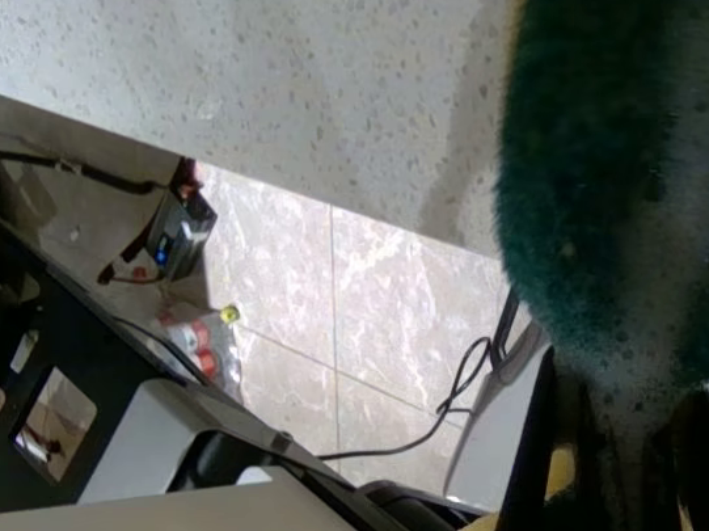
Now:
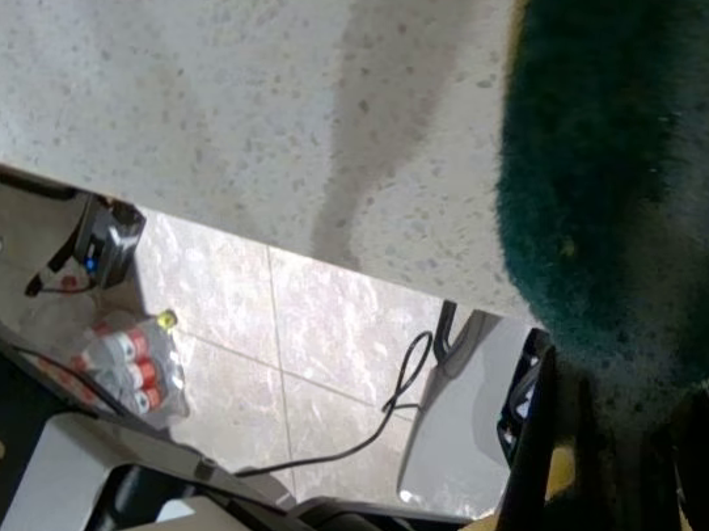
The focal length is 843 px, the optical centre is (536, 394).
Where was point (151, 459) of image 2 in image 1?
[233, 428]
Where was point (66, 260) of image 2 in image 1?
[138, 251]
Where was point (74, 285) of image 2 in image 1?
[143, 275]
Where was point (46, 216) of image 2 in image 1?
[122, 209]
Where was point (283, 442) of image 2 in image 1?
[333, 441]
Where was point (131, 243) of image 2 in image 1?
[201, 238]
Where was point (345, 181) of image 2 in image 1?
[458, 161]
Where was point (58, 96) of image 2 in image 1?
[191, 75]
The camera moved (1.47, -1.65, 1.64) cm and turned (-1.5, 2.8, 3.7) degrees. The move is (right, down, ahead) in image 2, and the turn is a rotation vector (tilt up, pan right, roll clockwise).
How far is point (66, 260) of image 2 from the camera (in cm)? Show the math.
Same point in image 1: (138, 251)
Lens distortion: small
Corrected for the turn = (138, 251) rotated by (1.5, -2.8, -3.7) degrees = (75, 252)
Shift in x = 75 − 66 = 9 px, too small to triangulate
Estimated depth ≈ 173.3 cm
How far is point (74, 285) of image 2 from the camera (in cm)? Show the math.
Same point in image 1: (143, 275)
Lens distortion: small
Corrected for the turn = (143, 275) rotated by (1.5, -2.8, -3.7) degrees = (82, 277)
Shift in x = 82 − 74 = 8 px, too small to triangulate
Estimated depth ≈ 174.6 cm
